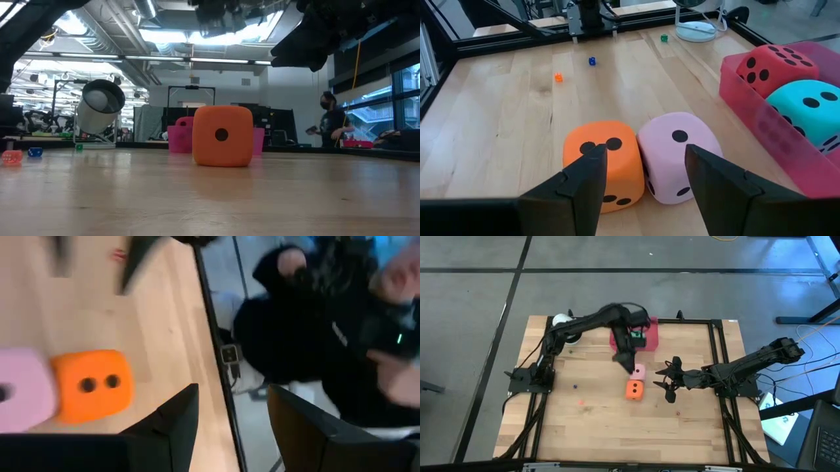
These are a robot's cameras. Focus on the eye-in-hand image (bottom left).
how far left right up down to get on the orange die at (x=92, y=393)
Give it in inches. left 5.9 inches, down 2.8 inches
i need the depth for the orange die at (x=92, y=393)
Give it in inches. around 9.8 inches
